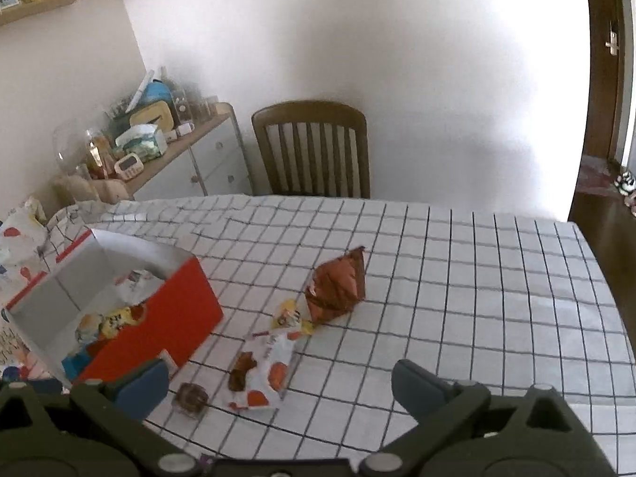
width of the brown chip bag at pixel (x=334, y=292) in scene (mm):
73
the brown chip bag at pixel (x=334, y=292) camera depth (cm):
38.7
